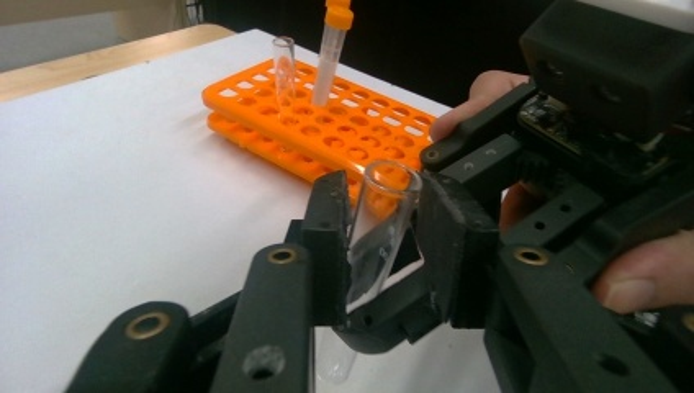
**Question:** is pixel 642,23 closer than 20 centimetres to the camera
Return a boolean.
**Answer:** True

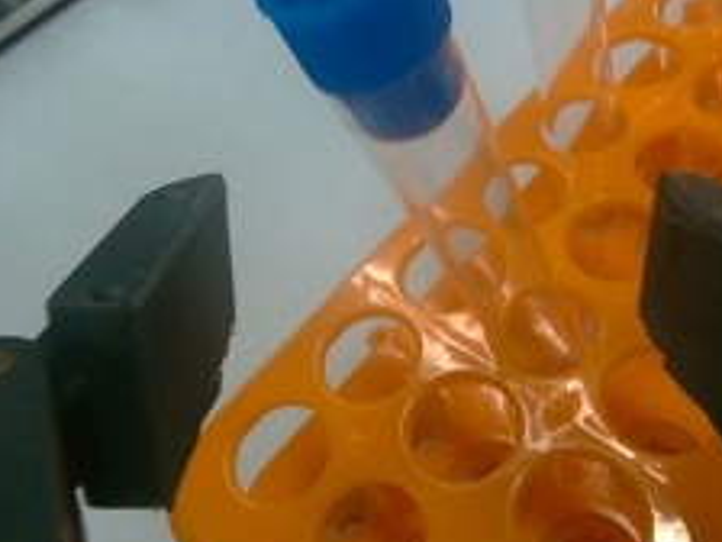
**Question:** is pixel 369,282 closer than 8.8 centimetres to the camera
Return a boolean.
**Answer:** False

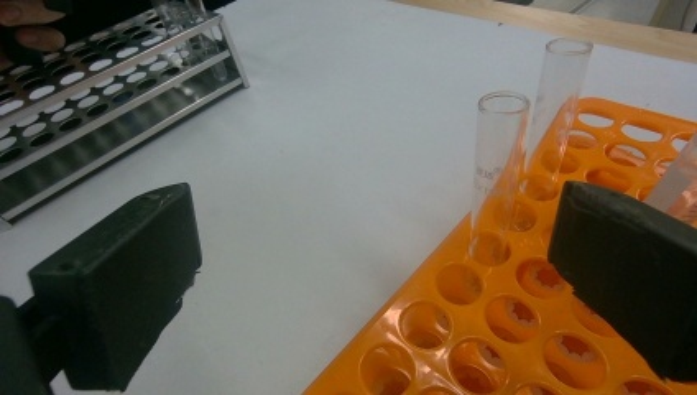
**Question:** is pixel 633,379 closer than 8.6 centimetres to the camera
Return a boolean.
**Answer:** False

